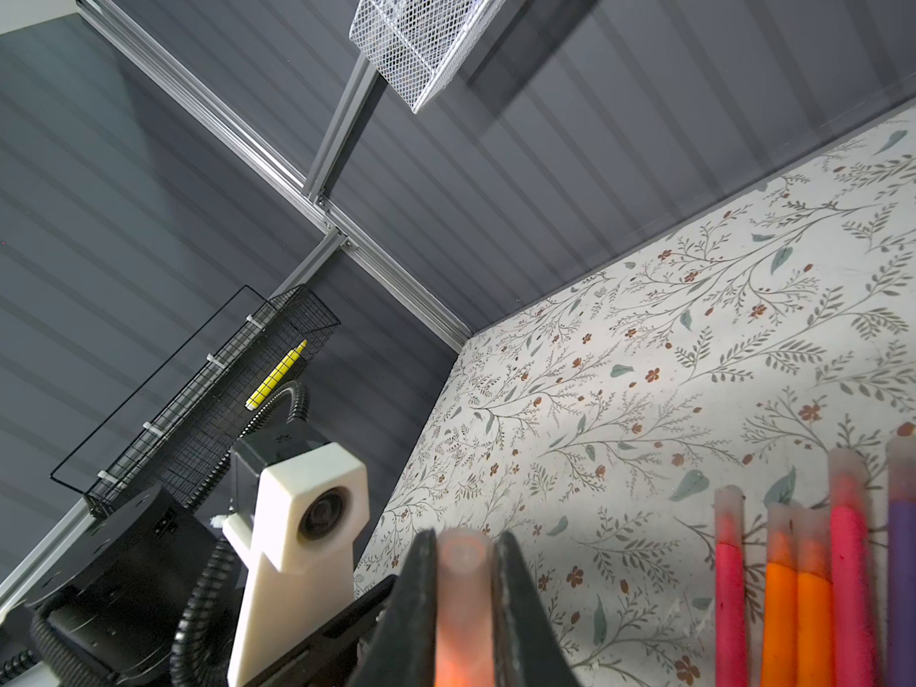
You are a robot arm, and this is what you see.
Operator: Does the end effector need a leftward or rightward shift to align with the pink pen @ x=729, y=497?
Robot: right
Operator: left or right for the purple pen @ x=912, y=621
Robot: right
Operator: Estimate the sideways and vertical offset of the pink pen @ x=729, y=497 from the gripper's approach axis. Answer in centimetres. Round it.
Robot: right by 19, down by 13
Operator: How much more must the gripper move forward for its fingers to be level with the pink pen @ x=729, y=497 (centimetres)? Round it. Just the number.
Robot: 13
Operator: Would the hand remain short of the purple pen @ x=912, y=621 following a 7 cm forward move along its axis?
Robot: nope
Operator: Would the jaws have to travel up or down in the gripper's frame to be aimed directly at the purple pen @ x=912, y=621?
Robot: down
